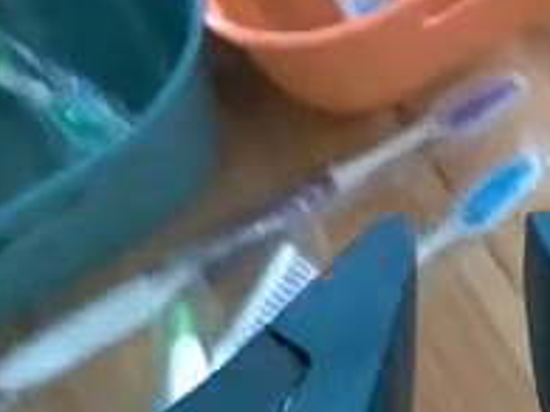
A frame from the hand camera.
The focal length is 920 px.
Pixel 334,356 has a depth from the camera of 2.8 inches.
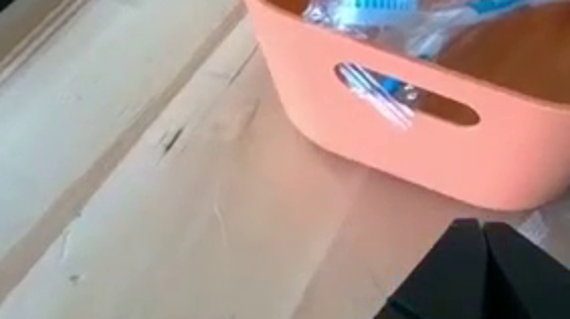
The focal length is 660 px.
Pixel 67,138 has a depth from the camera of 10.8 inches.
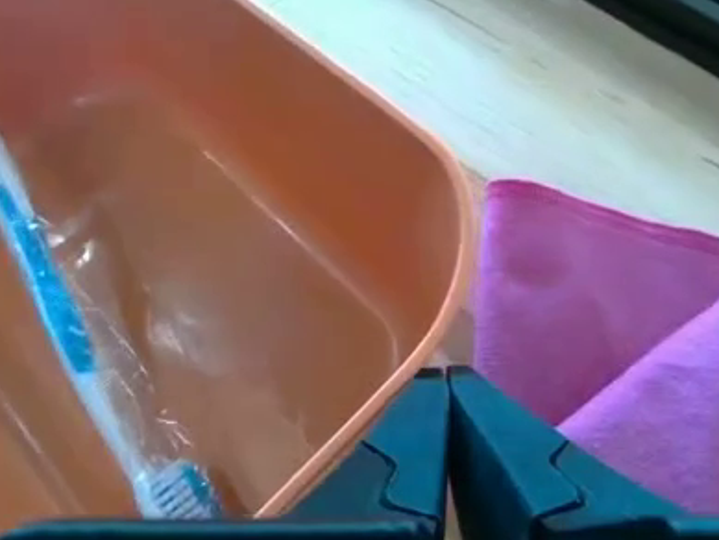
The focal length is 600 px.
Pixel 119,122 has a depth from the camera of 8.7 inches.
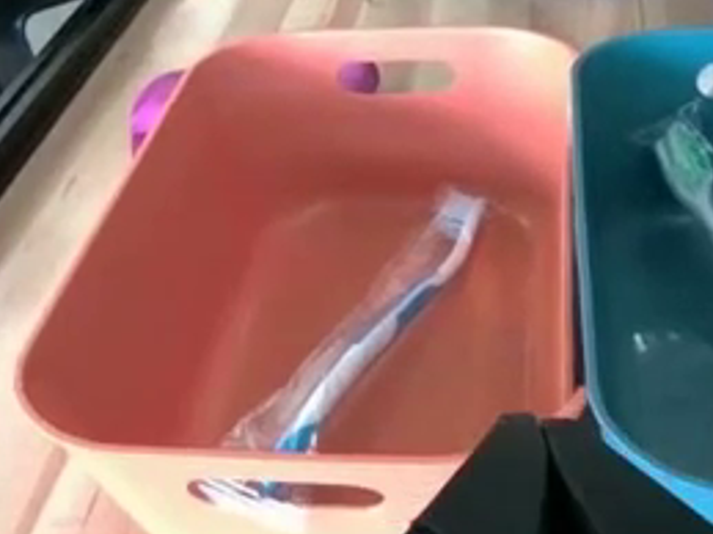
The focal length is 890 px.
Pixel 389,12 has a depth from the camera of 21.1 inches.
